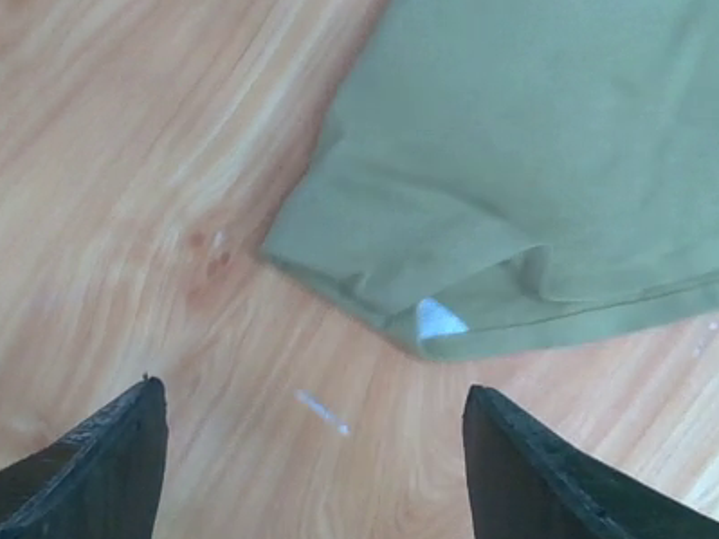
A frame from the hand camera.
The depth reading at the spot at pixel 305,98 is 264 mm.
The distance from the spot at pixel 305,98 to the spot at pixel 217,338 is 86 mm.
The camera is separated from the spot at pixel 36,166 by 265 mm.
